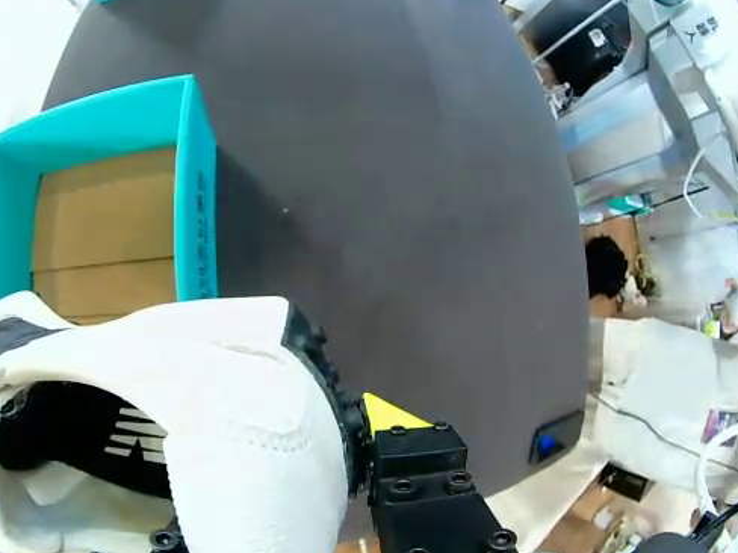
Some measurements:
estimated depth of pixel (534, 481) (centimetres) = 87.8
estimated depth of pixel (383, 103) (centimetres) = 42.3
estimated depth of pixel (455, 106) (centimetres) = 46.3
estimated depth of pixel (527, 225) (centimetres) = 48.8
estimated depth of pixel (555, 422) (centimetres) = 49.7
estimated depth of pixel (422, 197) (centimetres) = 42.9
